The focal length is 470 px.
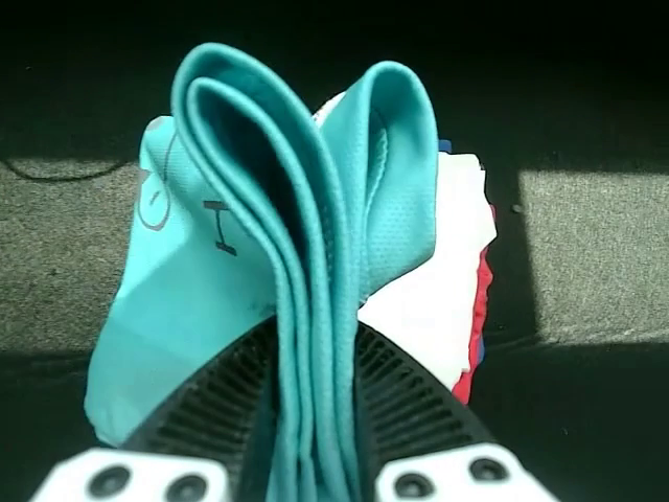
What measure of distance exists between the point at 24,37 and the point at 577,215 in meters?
0.419

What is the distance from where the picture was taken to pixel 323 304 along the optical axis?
0.374 ft

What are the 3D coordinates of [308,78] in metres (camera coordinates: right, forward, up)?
(-0.015, 0.347, 0.120)

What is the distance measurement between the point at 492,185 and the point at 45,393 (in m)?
0.333

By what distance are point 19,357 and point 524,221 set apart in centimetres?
35.3

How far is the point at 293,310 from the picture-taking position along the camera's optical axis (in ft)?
0.383

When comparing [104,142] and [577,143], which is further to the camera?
[577,143]

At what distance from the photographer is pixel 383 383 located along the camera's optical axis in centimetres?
10.4

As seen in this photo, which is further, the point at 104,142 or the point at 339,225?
the point at 104,142

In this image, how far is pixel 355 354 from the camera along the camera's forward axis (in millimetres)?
117

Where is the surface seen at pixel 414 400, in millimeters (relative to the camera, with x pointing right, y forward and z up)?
(17, 97, -32)

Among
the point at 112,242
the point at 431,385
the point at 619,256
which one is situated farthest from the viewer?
the point at 619,256

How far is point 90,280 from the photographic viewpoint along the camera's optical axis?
28.8 centimetres

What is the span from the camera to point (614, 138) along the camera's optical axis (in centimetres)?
40.3

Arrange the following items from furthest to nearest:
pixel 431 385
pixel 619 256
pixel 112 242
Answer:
1. pixel 619 256
2. pixel 112 242
3. pixel 431 385

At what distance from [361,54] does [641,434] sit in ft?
1.166

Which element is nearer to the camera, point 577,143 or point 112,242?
point 112,242

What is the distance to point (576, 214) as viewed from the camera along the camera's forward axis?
0.382 metres

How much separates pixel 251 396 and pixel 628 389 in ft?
1.200

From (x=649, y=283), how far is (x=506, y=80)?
20.2 centimetres

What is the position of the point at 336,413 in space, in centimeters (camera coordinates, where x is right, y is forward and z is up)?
(0.2, 11.3, -4.0)

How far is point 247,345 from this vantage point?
0.375 ft

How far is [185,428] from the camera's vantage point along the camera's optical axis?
0.290 ft
